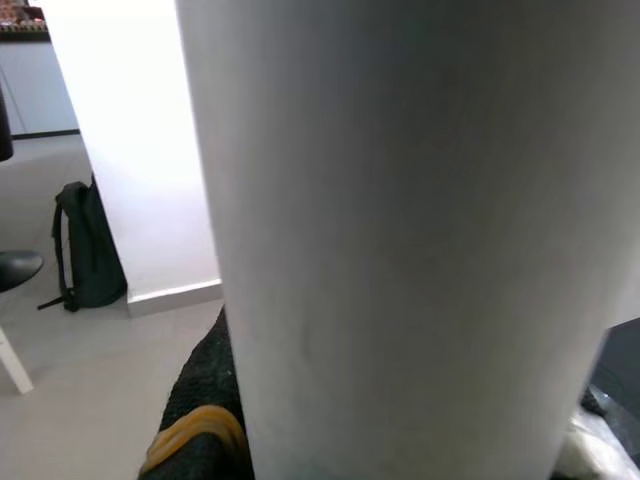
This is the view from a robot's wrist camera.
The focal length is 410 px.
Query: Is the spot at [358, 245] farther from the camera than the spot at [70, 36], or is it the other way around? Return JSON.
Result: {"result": "spot at [70, 36]"}
